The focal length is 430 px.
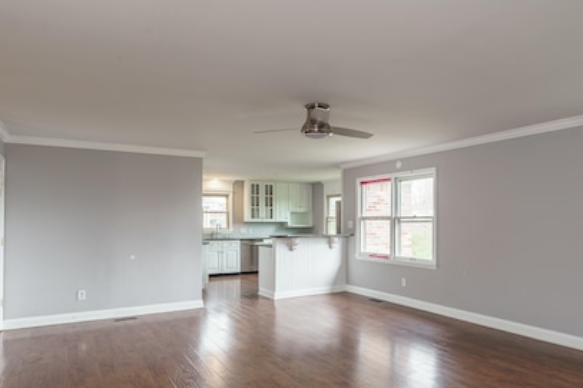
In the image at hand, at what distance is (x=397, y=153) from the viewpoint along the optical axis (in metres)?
6.74

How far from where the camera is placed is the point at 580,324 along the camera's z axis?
13.6 ft

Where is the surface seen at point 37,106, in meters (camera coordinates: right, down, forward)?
(-2.31, -0.80, 4.39)

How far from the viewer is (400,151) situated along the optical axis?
6544mm

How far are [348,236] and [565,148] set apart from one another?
13.9 feet

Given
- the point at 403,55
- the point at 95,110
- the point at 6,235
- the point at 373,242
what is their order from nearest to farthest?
the point at 403,55 < the point at 95,110 < the point at 6,235 < the point at 373,242

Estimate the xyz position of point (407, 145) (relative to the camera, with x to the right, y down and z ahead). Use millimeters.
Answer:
(1662, -687, 6037)

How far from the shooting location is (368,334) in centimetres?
499

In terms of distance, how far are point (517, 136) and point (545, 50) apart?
2548 millimetres

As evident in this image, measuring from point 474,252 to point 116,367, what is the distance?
427 centimetres

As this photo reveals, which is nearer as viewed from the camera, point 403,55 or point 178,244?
point 403,55

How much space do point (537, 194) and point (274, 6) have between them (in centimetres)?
387

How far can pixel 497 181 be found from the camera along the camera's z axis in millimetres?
5142

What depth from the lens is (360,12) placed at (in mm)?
2255

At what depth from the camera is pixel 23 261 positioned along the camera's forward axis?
5846 millimetres

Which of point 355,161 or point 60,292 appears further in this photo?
point 355,161

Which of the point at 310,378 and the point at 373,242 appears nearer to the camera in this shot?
the point at 310,378

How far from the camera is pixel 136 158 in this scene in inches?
255

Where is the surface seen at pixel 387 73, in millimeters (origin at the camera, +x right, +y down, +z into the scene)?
(712, -875, 3151)

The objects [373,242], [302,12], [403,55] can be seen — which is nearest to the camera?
[302,12]

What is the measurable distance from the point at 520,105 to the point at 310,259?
4666 mm

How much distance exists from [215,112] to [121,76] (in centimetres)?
109

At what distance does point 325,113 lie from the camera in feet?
12.7
